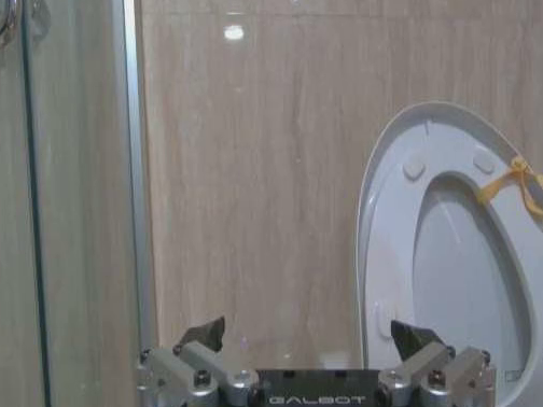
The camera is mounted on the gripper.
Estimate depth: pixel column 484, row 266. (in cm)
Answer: It's roughly 57.8 cm from the lens.
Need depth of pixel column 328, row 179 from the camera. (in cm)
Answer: I'd estimate 81.2 cm.
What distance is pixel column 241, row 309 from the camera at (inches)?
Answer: Roughly 30.6 in from the viewpoint.
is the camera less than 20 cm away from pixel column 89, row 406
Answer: no
